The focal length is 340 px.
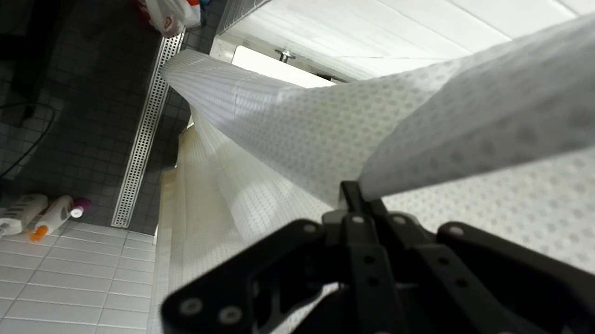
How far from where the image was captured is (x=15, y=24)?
45.26 inches

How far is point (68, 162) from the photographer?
136.0cm

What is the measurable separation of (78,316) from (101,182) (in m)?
0.584

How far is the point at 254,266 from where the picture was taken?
9.8 cm

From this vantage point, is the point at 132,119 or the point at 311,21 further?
the point at 132,119

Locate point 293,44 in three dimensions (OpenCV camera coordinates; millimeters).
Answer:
(-12, -304, 845)

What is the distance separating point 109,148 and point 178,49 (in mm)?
488

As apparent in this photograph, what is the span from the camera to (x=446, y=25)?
1.127 ft

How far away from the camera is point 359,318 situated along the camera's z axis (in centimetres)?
7.2

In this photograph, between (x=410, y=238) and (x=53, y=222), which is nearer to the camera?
(x=410, y=238)

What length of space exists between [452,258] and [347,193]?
61mm

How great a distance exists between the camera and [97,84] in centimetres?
129.2

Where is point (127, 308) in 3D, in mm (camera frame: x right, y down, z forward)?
(-551, 459, 1102)

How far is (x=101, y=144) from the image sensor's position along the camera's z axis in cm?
136.7

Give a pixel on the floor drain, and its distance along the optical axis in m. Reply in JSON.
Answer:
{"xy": [145, 131], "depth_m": 1.398}

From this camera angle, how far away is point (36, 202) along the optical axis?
1.334 meters

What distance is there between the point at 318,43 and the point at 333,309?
686 millimetres
